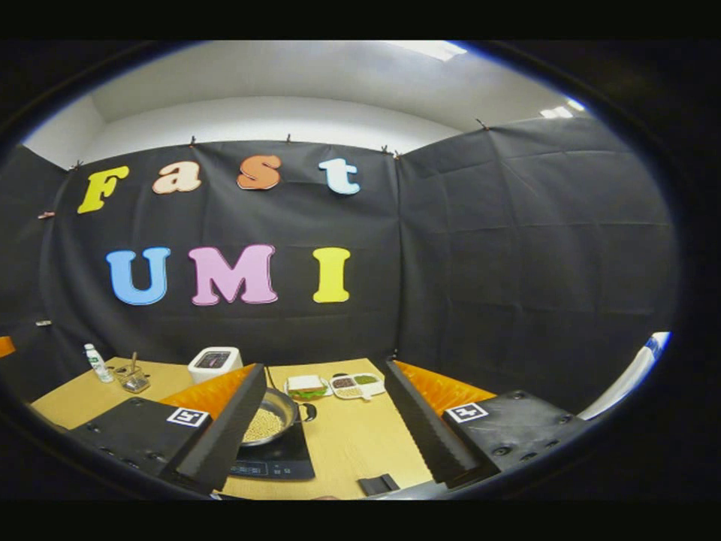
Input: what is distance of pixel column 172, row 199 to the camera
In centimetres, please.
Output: 73.6
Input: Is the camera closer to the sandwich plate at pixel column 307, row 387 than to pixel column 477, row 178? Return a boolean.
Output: True
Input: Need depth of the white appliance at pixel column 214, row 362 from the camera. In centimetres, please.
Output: 52.9
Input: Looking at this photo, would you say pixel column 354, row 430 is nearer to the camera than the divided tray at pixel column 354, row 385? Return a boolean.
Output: True
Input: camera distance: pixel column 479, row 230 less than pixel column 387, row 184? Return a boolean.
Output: True
